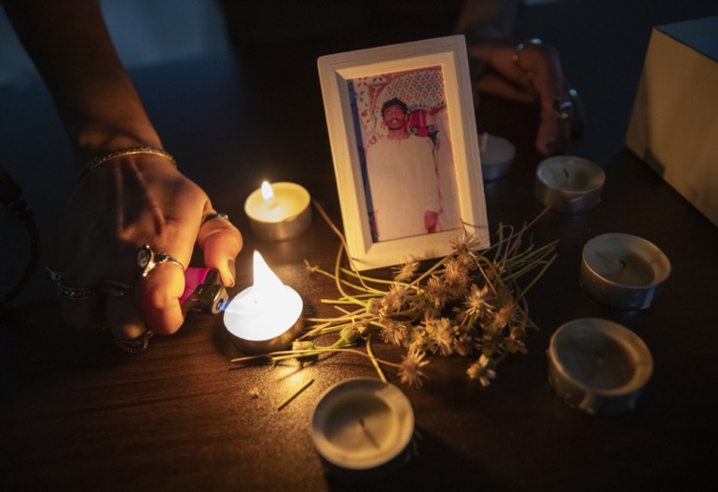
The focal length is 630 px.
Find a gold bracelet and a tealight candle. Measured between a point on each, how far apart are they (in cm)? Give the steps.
Gold bracelet: at (122, 154), depth ≈ 31.7 cm
Tealight candle: at (598, 365), depth ≈ 24.8 cm
Gap in the image plane ≈ 23.3 cm
Depth gap = 31.7 − 24.8 = 6.9 cm
Straight-line distance = √(gap in the image plane² + depth gap²) = √(23.3² + 6.9²) = 24.3 cm
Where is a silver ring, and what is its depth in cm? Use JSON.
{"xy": [154, 259], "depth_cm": 28.0}
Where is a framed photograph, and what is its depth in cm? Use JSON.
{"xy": [404, 149], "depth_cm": 29.8}
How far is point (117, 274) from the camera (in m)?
0.28
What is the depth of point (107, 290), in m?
0.28
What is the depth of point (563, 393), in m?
0.25
